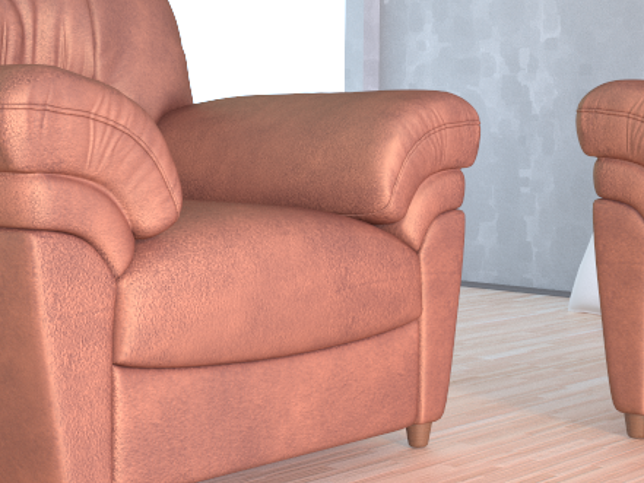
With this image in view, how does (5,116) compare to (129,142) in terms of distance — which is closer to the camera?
(5,116)

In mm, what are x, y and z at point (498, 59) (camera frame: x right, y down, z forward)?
(633, -657, 4610)

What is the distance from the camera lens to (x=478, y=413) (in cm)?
254

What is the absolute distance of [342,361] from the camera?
81.4 inches

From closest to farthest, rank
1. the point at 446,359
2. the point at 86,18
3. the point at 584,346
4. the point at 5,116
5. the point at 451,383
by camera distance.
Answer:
the point at 5,116 < the point at 446,359 < the point at 86,18 < the point at 451,383 < the point at 584,346

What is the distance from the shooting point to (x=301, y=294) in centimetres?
195

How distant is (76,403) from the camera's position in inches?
67.3

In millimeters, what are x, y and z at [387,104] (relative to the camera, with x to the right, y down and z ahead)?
(111, -232, 2192)

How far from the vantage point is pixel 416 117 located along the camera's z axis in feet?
7.07

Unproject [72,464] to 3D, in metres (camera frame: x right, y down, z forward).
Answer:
(-0.31, 0.28, 1.71)

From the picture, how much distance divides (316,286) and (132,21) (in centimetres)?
83

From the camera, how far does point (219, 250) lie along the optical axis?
1857 millimetres

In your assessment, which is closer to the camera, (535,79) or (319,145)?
(319,145)

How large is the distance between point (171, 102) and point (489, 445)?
93 centimetres

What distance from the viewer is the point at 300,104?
7.77 ft

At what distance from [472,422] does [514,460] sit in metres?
0.30

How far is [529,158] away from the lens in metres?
4.54

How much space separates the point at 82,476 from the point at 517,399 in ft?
3.92

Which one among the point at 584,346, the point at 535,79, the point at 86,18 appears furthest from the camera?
the point at 535,79

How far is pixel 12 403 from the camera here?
5.71 feet

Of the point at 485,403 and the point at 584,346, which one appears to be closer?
the point at 485,403

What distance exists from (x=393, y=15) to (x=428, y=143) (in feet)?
9.44

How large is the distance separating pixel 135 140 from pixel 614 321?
3.25 ft
